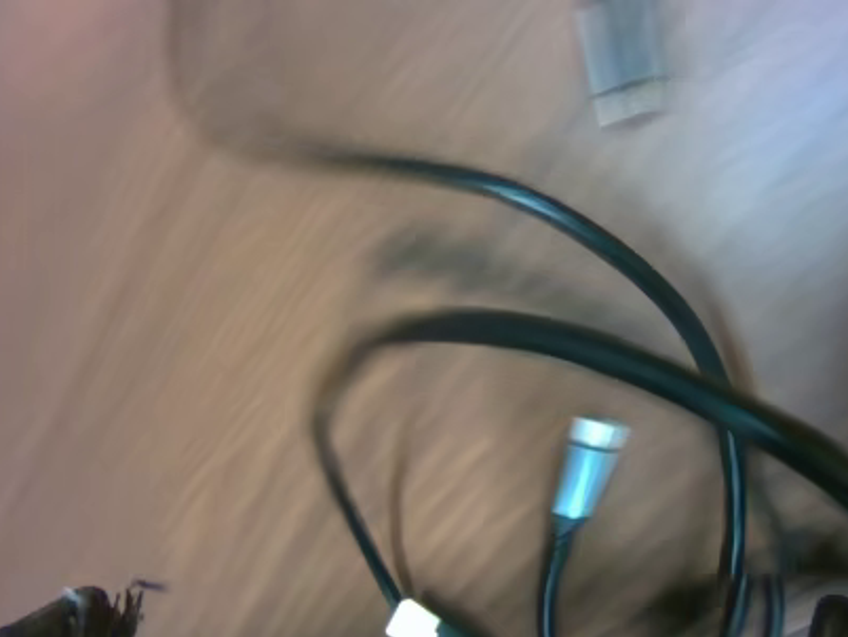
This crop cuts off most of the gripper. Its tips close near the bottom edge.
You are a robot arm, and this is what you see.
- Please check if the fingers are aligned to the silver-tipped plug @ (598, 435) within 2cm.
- No.
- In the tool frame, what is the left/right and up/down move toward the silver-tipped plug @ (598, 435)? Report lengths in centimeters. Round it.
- You'd move 3cm to the right and 2cm down.
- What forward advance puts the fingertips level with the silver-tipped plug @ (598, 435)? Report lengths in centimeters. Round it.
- Roughly 9cm ahead of the tips.
